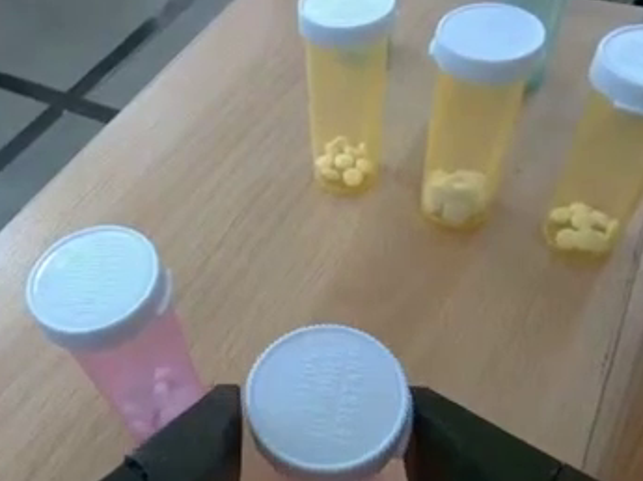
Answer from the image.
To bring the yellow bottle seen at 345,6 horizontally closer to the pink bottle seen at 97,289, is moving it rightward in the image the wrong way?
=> Yes
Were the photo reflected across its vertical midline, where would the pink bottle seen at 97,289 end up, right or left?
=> Right
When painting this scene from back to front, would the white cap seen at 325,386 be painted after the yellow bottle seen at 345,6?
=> Yes
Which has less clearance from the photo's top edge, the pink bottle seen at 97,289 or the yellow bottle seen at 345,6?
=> The yellow bottle
